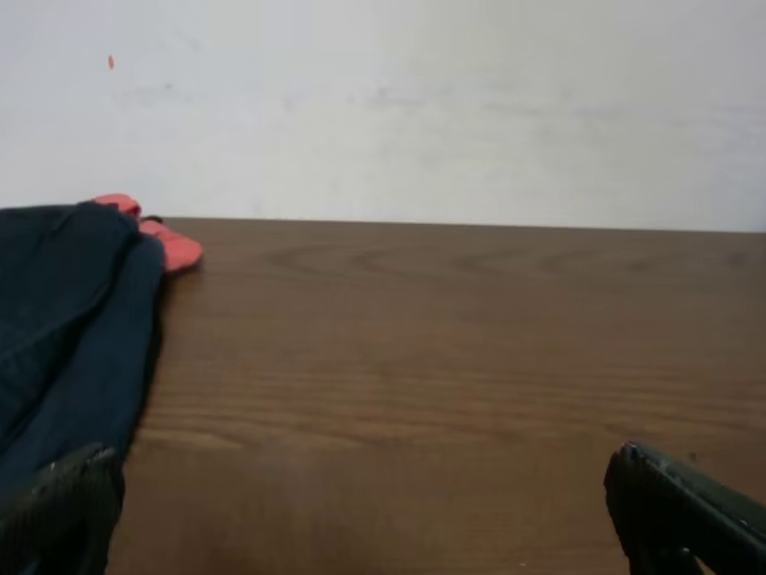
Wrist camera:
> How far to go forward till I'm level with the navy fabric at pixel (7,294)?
roughly 25.7 centimeters
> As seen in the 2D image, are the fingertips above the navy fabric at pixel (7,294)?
no
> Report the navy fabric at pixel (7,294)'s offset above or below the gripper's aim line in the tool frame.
9.4 centimeters down
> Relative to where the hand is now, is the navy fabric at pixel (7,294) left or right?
left
